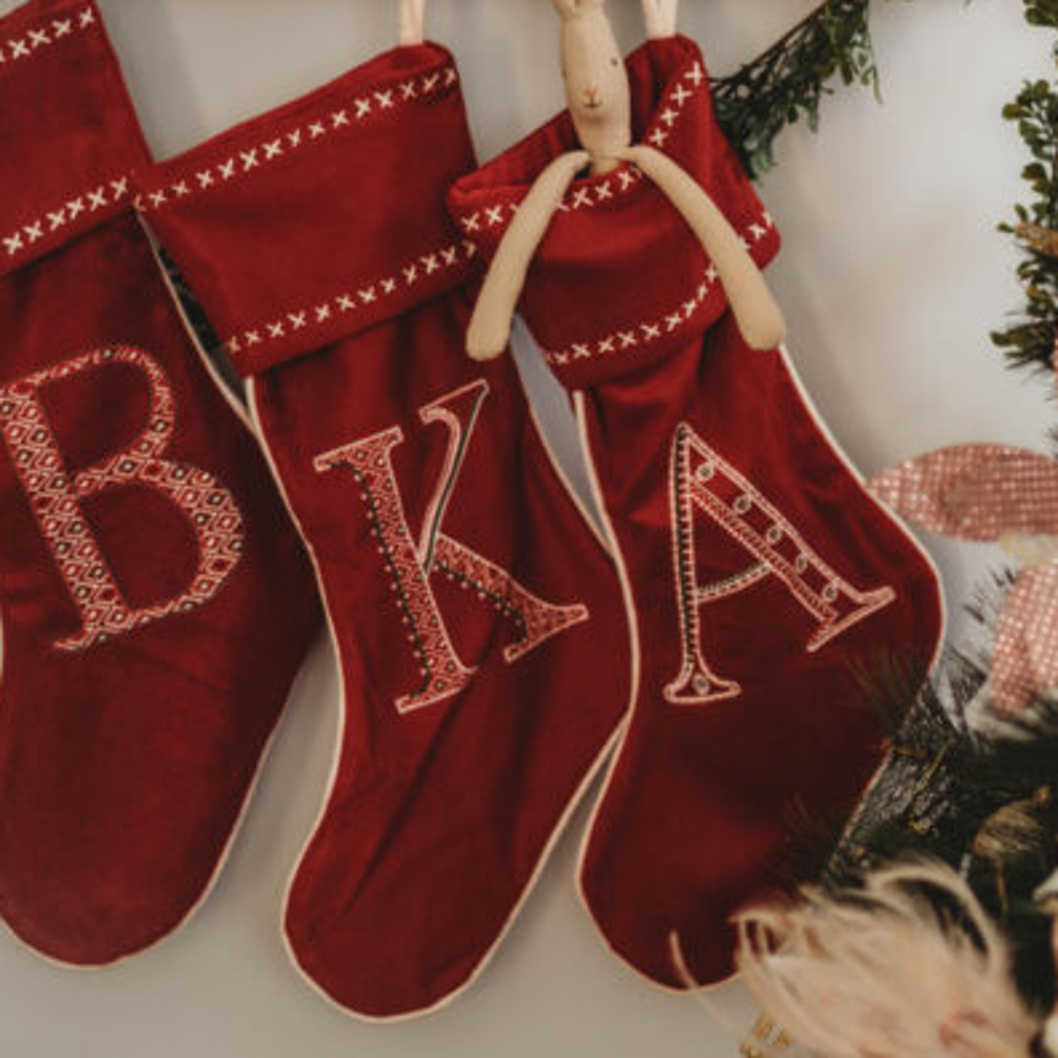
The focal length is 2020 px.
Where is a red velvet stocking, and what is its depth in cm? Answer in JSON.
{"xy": [404, 527], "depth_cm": 108.2}
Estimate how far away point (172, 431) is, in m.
1.094
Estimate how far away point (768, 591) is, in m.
1.069
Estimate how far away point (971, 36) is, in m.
1.148
